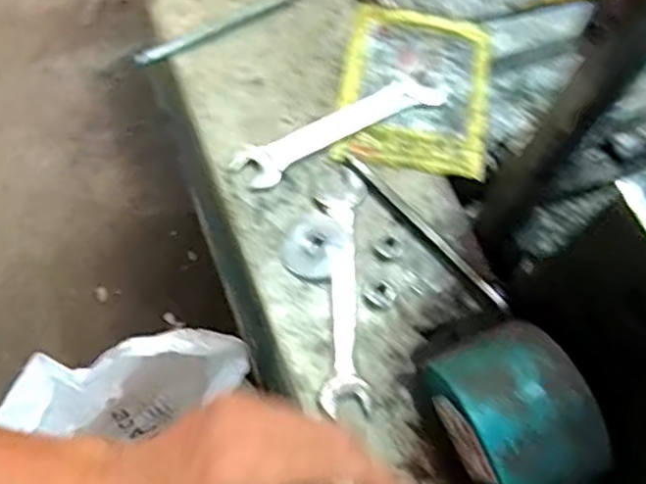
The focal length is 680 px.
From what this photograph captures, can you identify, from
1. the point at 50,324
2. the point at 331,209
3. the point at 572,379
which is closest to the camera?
the point at 572,379

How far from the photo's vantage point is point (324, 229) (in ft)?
1.603

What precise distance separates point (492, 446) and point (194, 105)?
0.323 meters

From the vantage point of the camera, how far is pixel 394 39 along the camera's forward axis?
1.816 ft

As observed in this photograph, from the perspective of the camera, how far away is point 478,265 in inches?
19.03

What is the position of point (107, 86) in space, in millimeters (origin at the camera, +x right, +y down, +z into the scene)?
(-509, -367, 1585)

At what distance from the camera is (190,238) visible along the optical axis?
1.442m

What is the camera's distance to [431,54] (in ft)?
1.818

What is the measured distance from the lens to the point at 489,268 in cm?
48.1

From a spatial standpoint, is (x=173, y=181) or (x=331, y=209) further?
(x=173, y=181)

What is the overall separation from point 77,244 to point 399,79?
1095 millimetres

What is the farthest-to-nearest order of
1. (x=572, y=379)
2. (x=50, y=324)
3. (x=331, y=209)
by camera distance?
(x=50, y=324) → (x=331, y=209) → (x=572, y=379)

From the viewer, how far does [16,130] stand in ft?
5.108

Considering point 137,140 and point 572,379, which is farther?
point 137,140

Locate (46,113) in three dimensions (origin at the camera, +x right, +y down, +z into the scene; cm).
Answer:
(-65.0, -30.3, 157.5)

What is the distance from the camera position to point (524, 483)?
0.372m

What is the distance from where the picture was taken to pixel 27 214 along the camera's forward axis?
57.60 inches

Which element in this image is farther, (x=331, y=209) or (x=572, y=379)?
(x=331, y=209)

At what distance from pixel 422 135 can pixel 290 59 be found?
0.411ft

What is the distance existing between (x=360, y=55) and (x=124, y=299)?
1.023m

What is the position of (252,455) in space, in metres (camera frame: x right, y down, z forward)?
(-0.029, 0.087, 0.276)

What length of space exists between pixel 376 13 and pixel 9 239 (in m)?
1.149

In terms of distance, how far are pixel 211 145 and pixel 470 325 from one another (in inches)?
9.05
